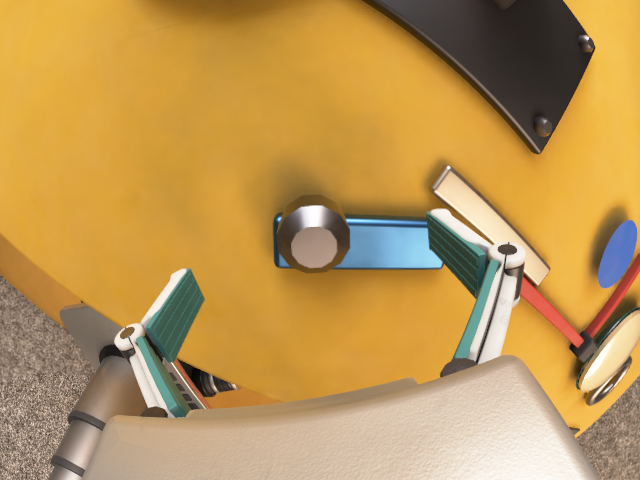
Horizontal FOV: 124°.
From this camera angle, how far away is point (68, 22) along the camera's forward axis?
0.129m

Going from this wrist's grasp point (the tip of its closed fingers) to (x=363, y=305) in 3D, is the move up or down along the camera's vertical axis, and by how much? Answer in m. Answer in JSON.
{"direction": "down", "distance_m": 0.044}

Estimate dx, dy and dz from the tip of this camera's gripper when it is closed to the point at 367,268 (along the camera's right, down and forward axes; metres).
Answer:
(0.041, 0.010, 0.038)

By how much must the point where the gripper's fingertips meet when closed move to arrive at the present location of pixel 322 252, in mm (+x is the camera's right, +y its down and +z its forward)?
(8, -4, -7)

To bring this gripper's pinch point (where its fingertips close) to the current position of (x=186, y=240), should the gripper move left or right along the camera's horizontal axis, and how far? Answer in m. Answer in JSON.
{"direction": "left", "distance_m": 0.096}

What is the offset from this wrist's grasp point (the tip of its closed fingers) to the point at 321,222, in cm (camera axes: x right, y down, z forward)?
(0.7, -2.0, -1.2)

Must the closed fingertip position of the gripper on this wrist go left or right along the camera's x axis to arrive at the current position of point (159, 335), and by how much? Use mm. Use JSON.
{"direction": "left", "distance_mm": 70}

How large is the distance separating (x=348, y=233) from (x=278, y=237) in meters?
0.040

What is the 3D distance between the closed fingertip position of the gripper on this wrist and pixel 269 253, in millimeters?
56

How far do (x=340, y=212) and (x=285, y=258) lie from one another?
0.043 meters

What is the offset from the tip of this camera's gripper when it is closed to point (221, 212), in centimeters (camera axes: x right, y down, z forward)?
(-6.4, -3.1, 3.2)

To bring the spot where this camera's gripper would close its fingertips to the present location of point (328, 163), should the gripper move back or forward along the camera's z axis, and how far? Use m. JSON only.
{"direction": "forward", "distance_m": 0.022}

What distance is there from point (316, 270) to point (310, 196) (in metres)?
0.046

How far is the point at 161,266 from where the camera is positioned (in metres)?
0.219

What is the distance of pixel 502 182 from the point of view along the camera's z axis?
204 mm

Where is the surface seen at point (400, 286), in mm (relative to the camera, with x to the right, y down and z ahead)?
(67, 38, 236)

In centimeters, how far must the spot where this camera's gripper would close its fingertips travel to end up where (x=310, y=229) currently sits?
2.1

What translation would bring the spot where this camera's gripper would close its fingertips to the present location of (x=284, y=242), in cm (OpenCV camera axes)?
(-1.4, -0.9, -0.6)

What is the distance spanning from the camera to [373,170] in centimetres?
19.8

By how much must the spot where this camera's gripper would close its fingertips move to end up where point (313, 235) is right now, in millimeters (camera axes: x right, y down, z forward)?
(3, -13, -11)
